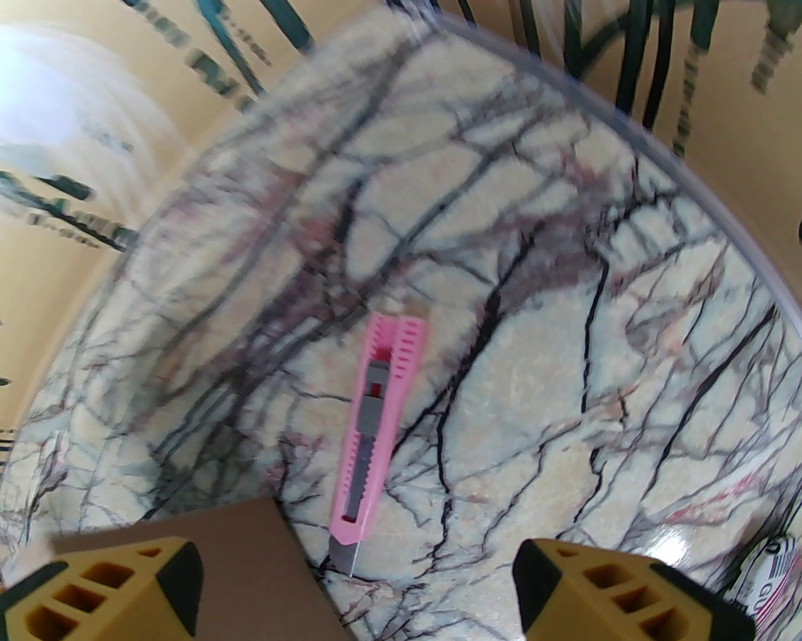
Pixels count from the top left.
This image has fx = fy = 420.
gripper tip distance to the pink utility knife near (369, 432) (inches) ... 5.6
